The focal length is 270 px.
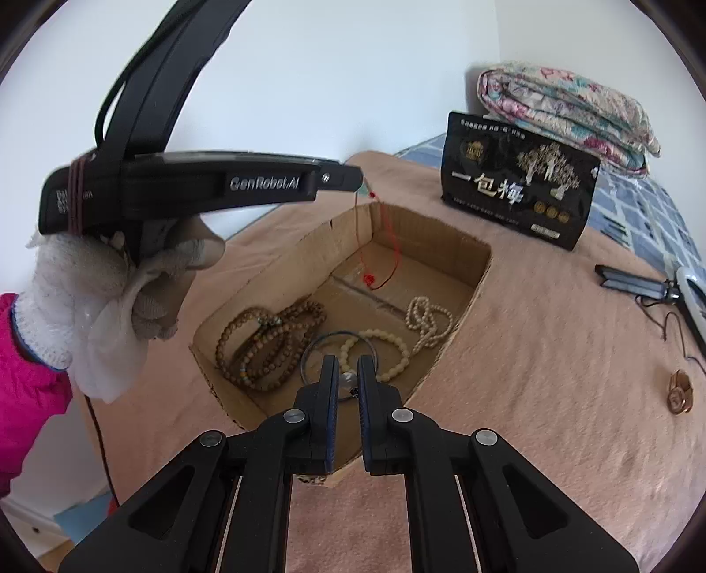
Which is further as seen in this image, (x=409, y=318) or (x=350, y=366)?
(x=409, y=318)

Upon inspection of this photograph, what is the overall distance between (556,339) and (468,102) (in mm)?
996

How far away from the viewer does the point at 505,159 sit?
0.297 meters

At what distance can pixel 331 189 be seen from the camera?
157mm

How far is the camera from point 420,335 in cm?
24.9

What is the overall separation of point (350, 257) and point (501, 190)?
0.238 metres

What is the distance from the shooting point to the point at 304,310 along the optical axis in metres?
0.284

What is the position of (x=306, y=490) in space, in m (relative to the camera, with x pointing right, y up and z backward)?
(-0.032, -0.155, -0.171)

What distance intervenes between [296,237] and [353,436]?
28.4 centimetres

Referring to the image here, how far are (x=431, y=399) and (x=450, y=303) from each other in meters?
0.105

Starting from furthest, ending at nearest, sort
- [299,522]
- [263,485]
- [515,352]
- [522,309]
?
[522,309]
[515,352]
[299,522]
[263,485]

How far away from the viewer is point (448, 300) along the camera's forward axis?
27.1cm

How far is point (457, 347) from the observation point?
239 mm

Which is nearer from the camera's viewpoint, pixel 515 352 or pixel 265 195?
pixel 265 195

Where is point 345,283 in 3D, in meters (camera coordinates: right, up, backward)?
(-0.003, 0.012, -0.305)

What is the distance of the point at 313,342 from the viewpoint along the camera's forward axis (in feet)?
0.843

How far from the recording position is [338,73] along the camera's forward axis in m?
0.401
